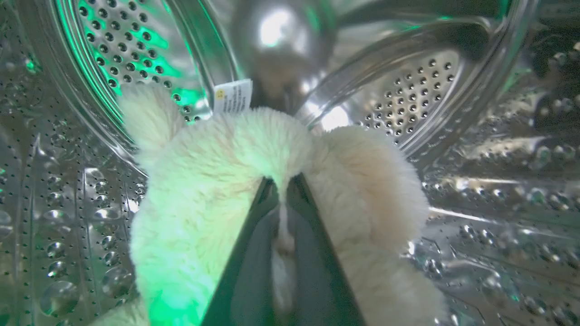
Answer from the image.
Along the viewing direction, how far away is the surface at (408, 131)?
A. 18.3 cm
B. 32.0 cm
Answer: B
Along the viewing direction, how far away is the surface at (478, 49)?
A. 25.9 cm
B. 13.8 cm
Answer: A
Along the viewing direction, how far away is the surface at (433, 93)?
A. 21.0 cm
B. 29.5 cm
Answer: B
